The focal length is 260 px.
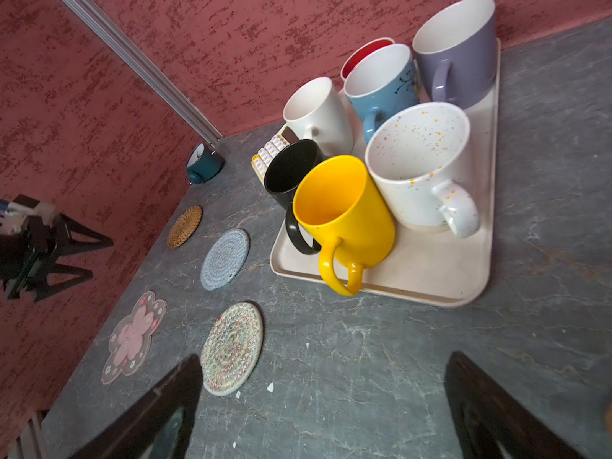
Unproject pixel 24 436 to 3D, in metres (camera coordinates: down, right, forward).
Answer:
(0.377, -0.547, 0.544)

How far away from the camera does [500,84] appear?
31.6 cm

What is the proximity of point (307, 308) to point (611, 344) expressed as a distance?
0.26 meters

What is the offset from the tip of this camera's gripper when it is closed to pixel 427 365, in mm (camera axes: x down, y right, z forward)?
(62, 101, 124)

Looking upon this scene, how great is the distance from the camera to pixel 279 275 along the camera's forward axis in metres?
0.35

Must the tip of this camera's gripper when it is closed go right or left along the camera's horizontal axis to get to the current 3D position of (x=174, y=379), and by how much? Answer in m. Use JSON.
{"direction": "left", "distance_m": 0.045}

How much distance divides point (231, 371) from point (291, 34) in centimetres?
52.6

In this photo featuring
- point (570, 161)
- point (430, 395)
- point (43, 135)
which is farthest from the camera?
point (43, 135)

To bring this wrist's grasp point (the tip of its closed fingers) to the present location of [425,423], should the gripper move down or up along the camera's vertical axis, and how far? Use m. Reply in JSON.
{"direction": "down", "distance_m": 0.095}

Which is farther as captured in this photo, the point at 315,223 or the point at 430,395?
the point at 315,223

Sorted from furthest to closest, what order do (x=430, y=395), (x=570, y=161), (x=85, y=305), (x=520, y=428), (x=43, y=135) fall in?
(x=85, y=305) → (x=43, y=135) → (x=570, y=161) → (x=430, y=395) → (x=520, y=428)

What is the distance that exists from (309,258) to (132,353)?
0.37 meters

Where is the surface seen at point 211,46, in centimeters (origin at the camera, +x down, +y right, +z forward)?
(-37.4, -20.5, 56.3)

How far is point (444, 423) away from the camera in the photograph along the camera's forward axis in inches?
7.70

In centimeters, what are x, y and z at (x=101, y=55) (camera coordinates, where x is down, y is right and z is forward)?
(-38.6, -48.2, 62.7)

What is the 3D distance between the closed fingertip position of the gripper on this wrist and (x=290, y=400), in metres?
0.21

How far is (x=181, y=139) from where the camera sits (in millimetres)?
773

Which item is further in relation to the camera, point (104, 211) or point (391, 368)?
point (104, 211)

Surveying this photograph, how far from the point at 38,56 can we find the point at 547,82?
88.9 centimetres

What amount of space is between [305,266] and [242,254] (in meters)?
0.14

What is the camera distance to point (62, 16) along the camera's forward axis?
0.57m

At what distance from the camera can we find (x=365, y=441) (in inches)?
8.62

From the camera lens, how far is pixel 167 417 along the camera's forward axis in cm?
7.9

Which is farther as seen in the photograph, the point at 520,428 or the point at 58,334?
the point at 58,334

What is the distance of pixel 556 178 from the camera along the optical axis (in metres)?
0.23

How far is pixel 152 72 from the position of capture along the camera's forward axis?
686mm

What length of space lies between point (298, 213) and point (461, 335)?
177 mm
